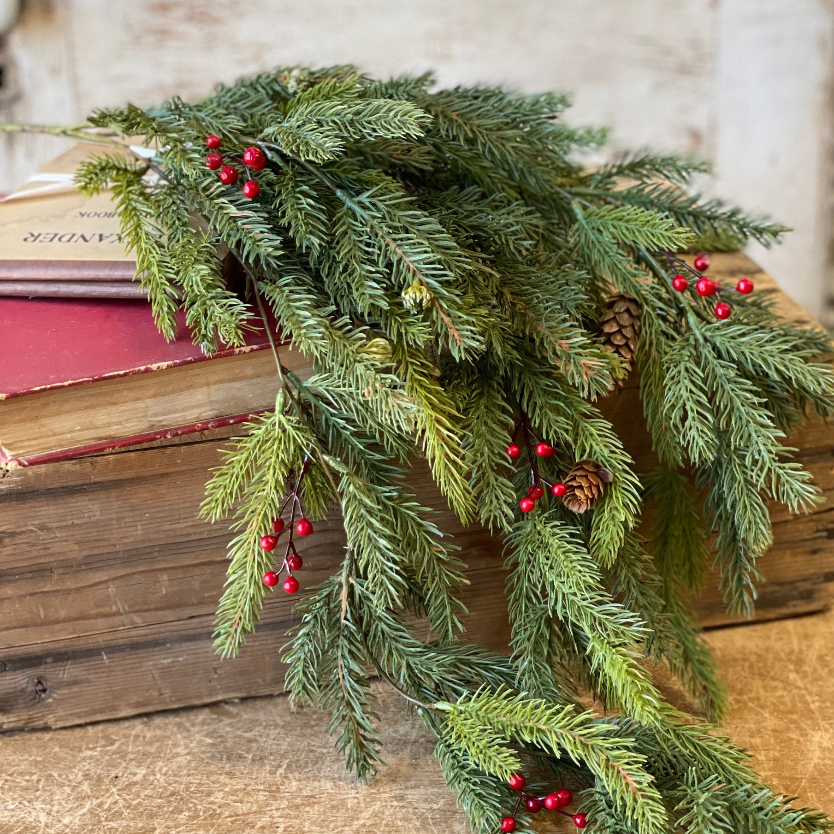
**Question:** what length is the brown pine cone at pixel (621, 328)
(in millimeters)
**Answer:** 42 millimeters

